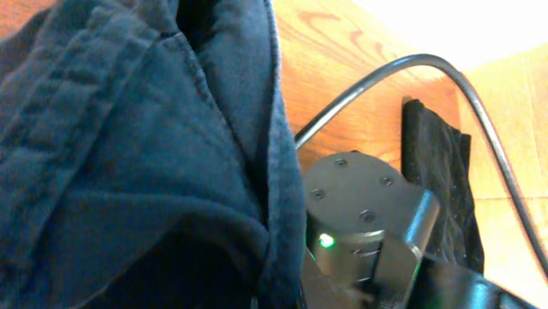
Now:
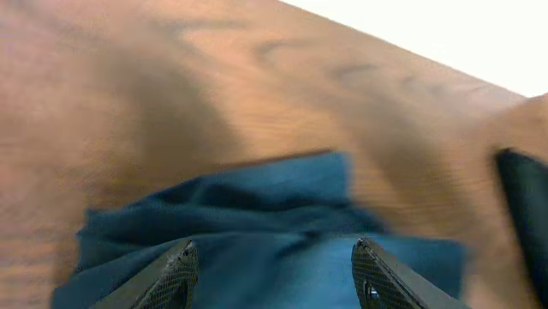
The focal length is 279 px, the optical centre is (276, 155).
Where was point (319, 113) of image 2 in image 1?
[287, 40]
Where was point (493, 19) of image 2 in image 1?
out of view
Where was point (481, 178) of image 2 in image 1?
[392, 113]
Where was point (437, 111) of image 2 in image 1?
[373, 59]
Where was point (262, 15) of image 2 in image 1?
out of view
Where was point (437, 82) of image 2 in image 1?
[378, 39]
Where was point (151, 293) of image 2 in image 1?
on the gripper
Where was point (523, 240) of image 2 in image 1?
[407, 158]
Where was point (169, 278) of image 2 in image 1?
on the gripper
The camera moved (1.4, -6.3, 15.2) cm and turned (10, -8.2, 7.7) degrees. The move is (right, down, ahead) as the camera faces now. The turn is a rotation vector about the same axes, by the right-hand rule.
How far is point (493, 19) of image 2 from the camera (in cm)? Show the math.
In image 1: out of view, so can't triangulate
Estimated depth ≈ 41.2 cm
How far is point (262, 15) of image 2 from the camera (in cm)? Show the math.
In image 1: out of view, so can't triangulate
Estimated depth ≈ 31.1 cm
